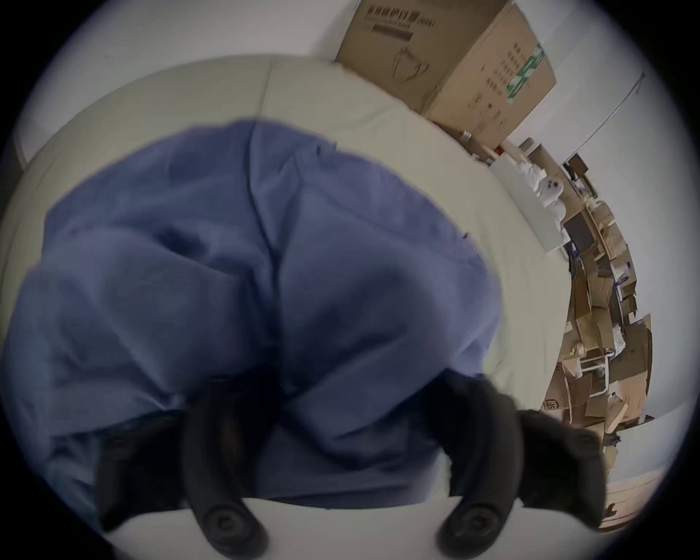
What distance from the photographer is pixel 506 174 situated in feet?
1.284

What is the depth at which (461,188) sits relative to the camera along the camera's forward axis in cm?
27.2

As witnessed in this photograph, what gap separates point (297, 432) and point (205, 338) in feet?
0.218

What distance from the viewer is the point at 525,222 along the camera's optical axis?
0.363 metres

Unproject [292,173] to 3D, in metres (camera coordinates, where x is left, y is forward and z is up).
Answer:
(0.046, 0.147, 0.086)

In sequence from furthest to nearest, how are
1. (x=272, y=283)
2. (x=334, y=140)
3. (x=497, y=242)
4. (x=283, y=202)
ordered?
(x=497, y=242) → (x=334, y=140) → (x=283, y=202) → (x=272, y=283)

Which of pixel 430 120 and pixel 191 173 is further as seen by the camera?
pixel 430 120

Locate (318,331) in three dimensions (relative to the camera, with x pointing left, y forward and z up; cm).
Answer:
(1.6, 10.0, -2.5)

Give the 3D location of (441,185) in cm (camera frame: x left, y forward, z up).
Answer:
(-12.5, 24.7, 13.1)

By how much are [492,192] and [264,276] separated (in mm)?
437

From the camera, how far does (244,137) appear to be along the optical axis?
0.154 m

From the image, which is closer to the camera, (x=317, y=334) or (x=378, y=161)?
(x=317, y=334)

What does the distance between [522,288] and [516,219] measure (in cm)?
20.9

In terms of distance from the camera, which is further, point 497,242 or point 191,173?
point 497,242

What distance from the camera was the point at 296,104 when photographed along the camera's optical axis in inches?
9.03

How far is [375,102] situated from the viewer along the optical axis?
13.15 inches

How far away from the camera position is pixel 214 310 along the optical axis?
0.095 metres

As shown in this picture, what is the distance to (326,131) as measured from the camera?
8.30 inches

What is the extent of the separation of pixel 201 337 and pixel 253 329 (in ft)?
0.095

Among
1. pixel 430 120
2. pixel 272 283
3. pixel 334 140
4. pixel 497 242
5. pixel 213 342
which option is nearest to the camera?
pixel 213 342

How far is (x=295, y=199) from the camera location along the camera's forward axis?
13.3 centimetres

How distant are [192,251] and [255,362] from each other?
0.076 m

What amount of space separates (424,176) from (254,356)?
0.272 meters
